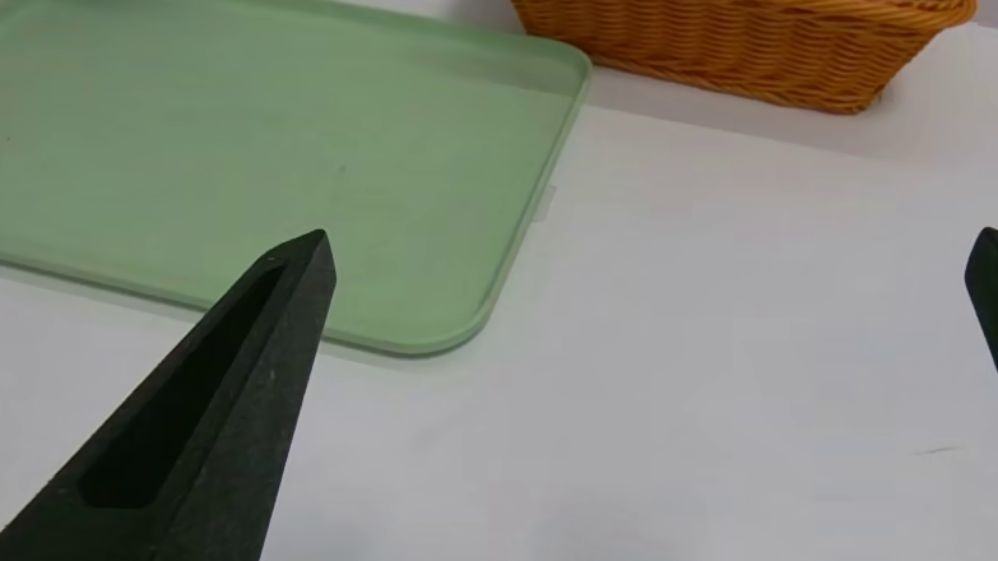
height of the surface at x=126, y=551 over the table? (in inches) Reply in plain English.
Its height is 8.5 inches.

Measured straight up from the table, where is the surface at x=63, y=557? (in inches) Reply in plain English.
Its height is 8.5 inches.

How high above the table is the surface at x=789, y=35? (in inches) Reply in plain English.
It's 2.2 inches up.

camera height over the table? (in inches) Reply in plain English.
It's 11.1 inches up.

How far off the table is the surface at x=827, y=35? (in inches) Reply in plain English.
Its height is 2.4 inches.

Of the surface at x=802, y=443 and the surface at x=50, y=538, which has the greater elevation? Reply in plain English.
It's the surface at x=50, y=538.

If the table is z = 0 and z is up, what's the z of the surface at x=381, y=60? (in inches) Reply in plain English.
It's 0.0 inches up.

